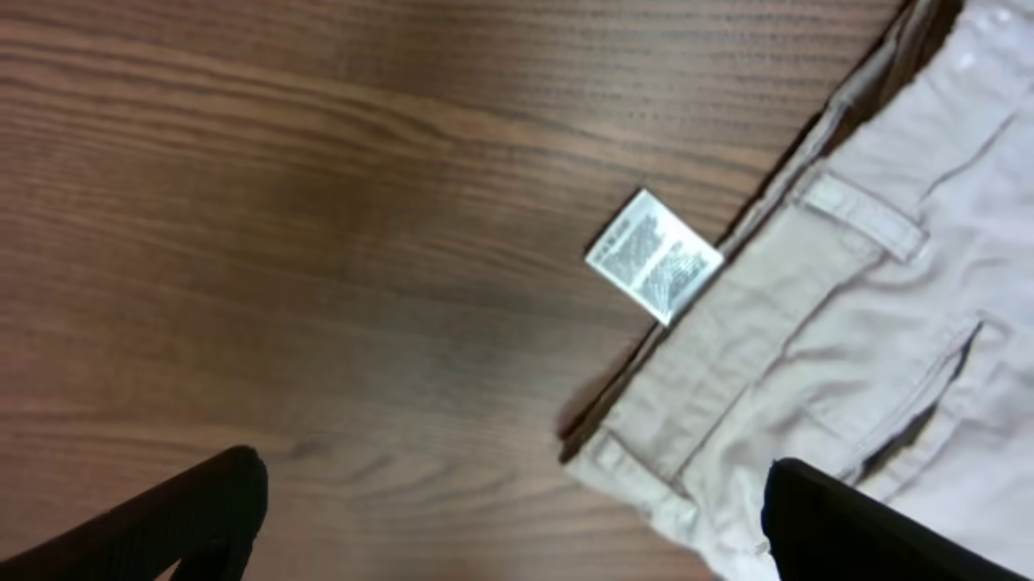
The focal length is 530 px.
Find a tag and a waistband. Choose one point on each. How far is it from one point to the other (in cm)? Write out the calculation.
Tag: at (650, 257), depth ≈ 21.6 cm
Waistband: at (685, 384), depth ≈ 23.5 cm
Offset in the image plane ≈ 6.0 cm
Depth offset = 23.5 - 21.6 = 1.9 cm
Distance = √(offset in the image plane² + depth offset²) = √(6.0² + 1.9²) = 6.3 cm
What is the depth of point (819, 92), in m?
0.193
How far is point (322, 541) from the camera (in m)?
0.271
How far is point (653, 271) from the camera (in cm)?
21.8
